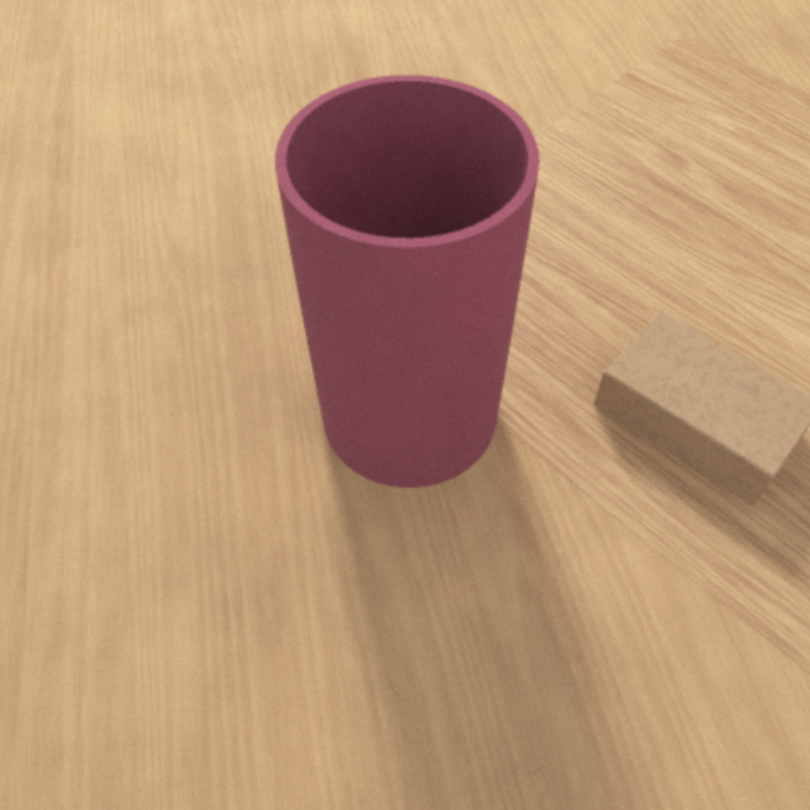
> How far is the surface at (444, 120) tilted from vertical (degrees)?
0
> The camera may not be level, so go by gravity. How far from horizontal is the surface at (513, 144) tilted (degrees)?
89
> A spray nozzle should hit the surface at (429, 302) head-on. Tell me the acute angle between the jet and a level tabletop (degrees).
0
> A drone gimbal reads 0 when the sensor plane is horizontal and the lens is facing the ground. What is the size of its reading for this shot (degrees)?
35
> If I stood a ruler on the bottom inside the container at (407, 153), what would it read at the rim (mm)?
138
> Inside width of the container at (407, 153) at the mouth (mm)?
76
